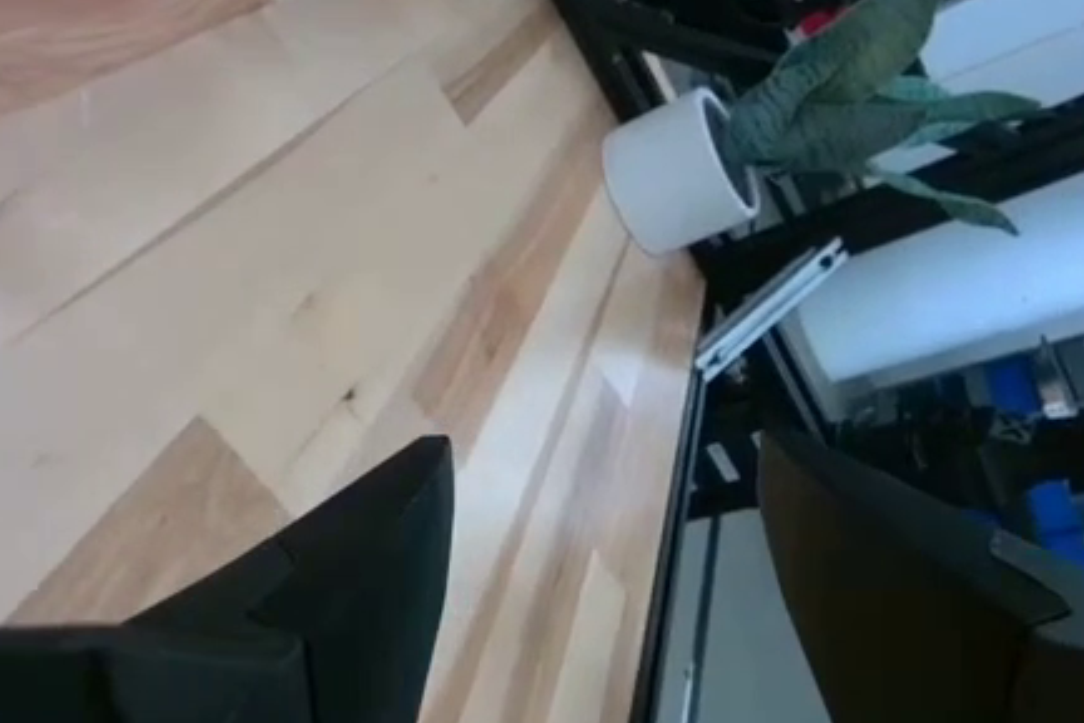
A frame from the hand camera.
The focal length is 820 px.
Prompt: the white pot @ (678, 197), width
Give it in metres. A rough figure will do. Reply in plain English.
Response: That'd be about 0.07 metres.

Prompt: Estimate the distance that separates the potted plant @ (834, 109) and the white pot @ (678, 197). Give it in metres. A rough figure will do. Reply in plain English.
Response: Estimated: 0.11 metres.

Prompt: Guess how far the potted plant @ (834, 109) is from the lens. Give it in metres. A rough figure will do. Reply in plain English.
Response: It's 0.50 metres away.

